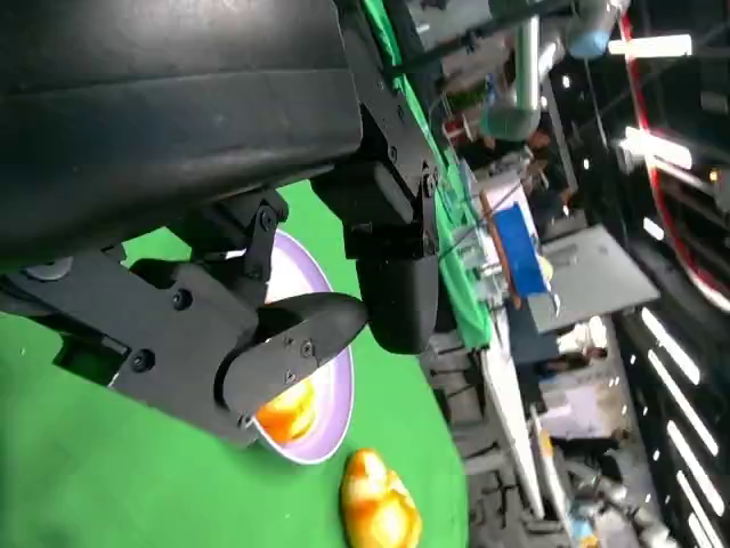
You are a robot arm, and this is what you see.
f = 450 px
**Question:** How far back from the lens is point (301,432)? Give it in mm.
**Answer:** 336

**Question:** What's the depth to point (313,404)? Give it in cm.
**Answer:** 34.8

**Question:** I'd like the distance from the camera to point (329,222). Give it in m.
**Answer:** 0.584

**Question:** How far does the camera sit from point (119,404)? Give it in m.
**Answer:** 0.223

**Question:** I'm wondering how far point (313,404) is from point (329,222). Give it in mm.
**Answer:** 291

